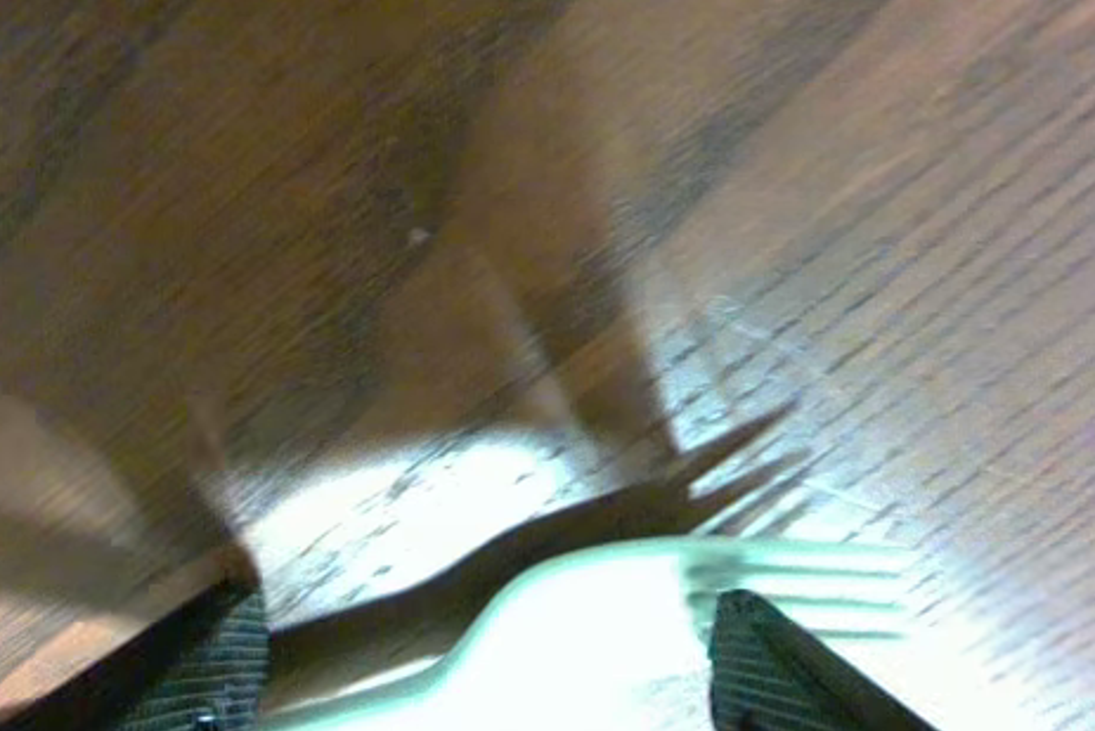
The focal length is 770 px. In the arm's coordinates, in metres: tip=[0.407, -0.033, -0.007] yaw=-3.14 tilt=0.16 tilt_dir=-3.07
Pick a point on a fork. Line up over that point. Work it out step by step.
Fork: pixel (608, 630)
Where the gripper would land: (473, 606)
Offset right in the picture ≈ 0.019 m
Offset up in the picture ≈ -0.006 m
Picture right, in the arm's axes = (cos(yaw), sin(yaw)) = (cos(-3.14), sin(-3.14)) = (-1.000, -0.002)
Picture up, in the arm's axes = (-sin(yaw), cos(yaw)) = (0.002, -1.000)
Move = offset right × picture right + offset up × picture up = 0.019 × (-1.000, -0.002) + (-0.006) × (0.002, -1.000) = (-0.019, 0.006) m
Target = tip + move = (0.407, -0.033) + (-0.019, 0.006) = (0.388, -0.027) m
Length of the move = √((-0.019)² + 0.006²) = 0.01992 m
Already lined up (within 0.02 m)? 0.01992 < 0.02, so yes
